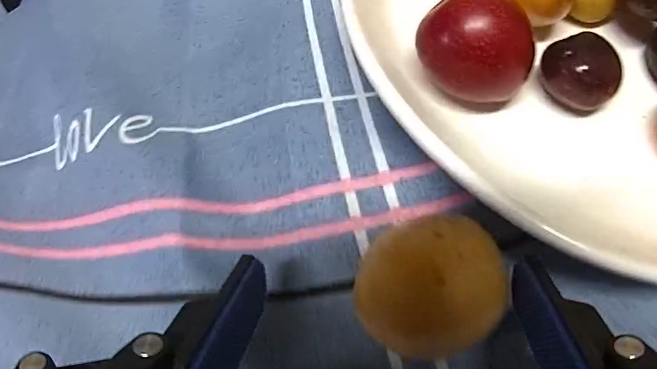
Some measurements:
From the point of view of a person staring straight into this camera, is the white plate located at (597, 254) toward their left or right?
left

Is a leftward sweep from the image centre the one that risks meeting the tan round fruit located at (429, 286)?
no

